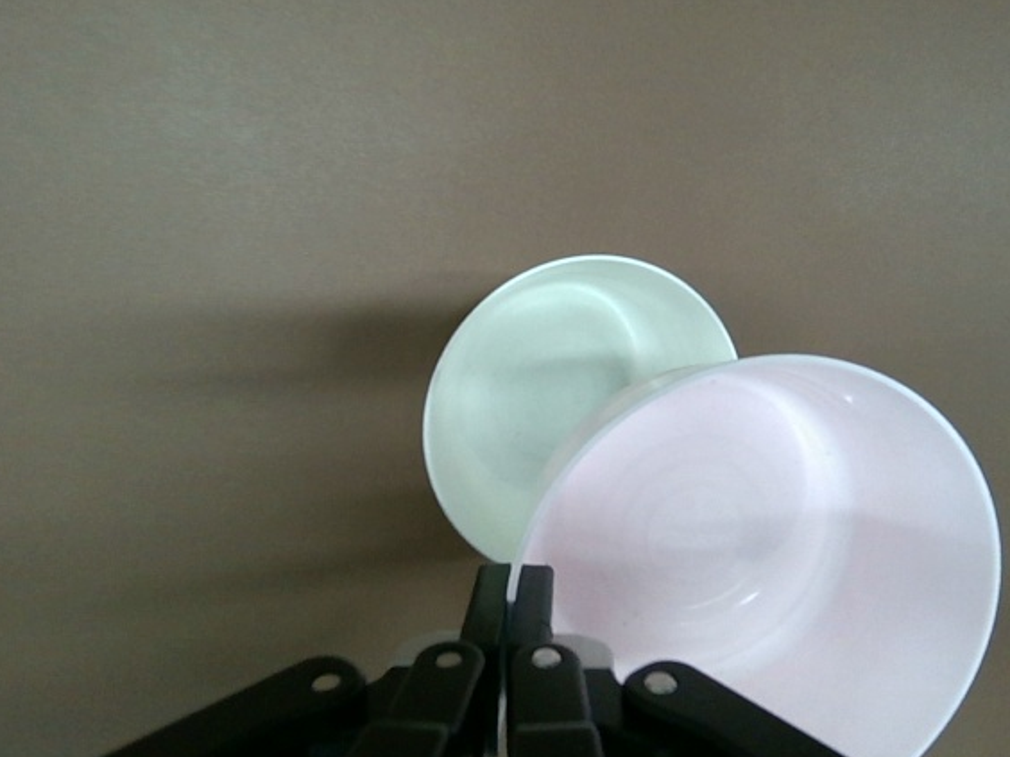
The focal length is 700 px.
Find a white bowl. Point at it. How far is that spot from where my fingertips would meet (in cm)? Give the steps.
Where the fingertips would meet: pixel (513, 606), depth ~ 16.4 cm
White bowl: pixel (543, 391), depth ~ 28.4 cm
Forward = object depth - fingertip depth = 28.4 - 16.4 = 12.0 cm
Right of the fingertips ~ 0.5 cm
Down from the fingertips ~ -4.3 cm
Distance = sqrt(forward**2 + right**2 + down**2) = sqrt(12.0**2 + 0.5**2 + (-4.3)**2) = 12.8 cm
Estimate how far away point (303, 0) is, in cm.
24.4
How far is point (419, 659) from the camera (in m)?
0.118
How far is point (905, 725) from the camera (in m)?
0.164
